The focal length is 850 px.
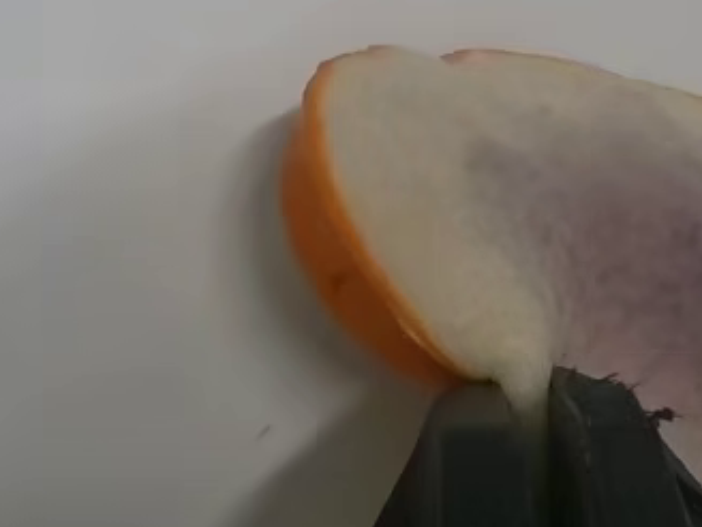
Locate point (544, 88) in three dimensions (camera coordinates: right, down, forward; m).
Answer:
(0.030, -0.027, 0.131)

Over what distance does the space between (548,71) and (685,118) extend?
0.028 m

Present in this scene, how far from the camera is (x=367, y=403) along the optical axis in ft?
0.353

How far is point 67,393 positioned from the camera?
3.96 inches

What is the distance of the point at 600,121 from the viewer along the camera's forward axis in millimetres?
132

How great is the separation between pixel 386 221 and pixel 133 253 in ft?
0.107

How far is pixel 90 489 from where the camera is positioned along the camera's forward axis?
96 millimetres

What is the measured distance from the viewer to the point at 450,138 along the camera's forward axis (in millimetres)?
113

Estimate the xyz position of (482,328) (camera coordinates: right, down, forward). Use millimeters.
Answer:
(15, 8, 95)

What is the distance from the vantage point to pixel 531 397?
0.092 meters

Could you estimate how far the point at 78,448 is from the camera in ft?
0.321

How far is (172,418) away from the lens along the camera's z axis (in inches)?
4.00

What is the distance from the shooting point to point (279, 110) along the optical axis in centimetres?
12.6

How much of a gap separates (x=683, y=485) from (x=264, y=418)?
0.169ft

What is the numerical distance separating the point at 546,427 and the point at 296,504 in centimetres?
3.2

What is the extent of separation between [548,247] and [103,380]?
0.057 m

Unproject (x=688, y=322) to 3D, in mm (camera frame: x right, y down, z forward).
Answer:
(48, 8, 116)

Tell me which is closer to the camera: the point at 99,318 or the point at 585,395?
the point at 585,395
